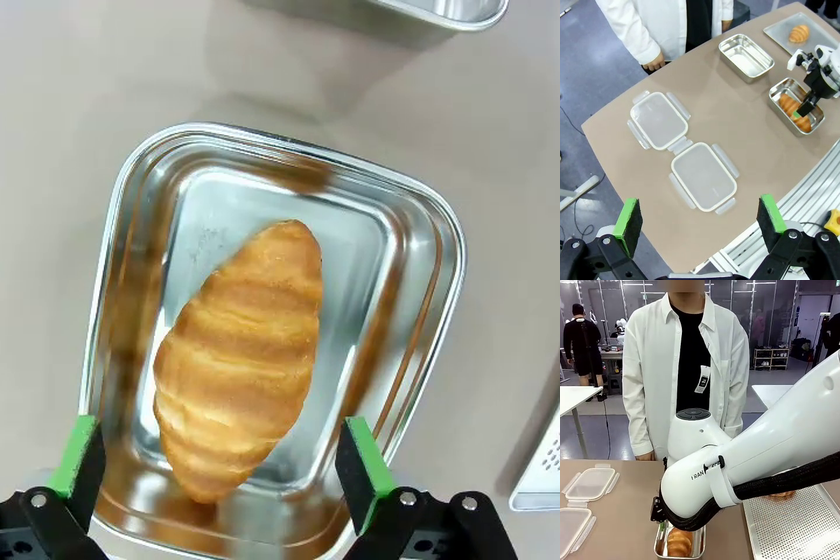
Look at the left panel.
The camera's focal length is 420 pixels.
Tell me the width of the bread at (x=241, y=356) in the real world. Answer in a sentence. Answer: Measured across, the bread at (x=241, y=356) comes to 6.6 cm.
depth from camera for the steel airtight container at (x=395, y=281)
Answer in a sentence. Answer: The estimated depth of the steel airtight container at (x=395, y=281) from the camera is 17.9 cm.
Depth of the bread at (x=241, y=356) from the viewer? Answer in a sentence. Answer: From where the picture was taken, the bread at (x=241, y=356) is about 16.7 cm away.
